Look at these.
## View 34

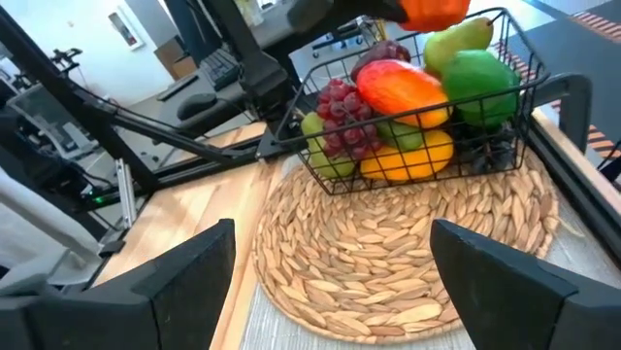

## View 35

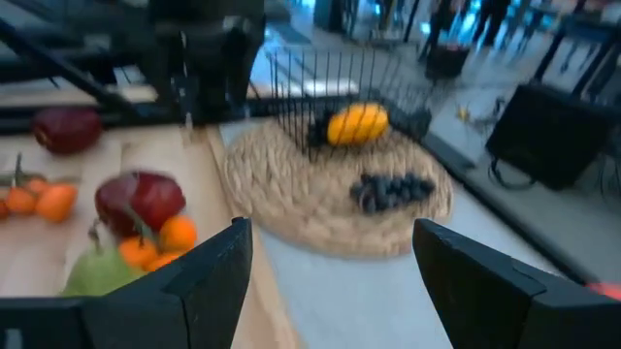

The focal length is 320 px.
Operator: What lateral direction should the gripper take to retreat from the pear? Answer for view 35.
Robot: Right.
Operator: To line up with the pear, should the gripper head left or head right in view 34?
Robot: Right.
